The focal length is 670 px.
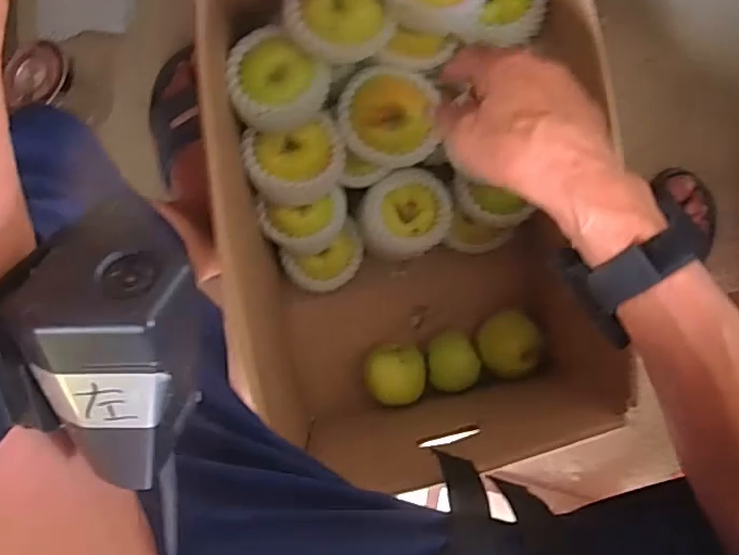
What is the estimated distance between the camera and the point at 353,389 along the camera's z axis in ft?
2.259

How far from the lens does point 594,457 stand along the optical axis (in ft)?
2.388

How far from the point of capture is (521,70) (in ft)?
1.146

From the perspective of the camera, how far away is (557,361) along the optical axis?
24.95 inches

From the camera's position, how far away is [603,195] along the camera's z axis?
306 mm

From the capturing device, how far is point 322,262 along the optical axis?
2.109 ft

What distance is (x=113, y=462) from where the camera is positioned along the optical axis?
15.1 cm
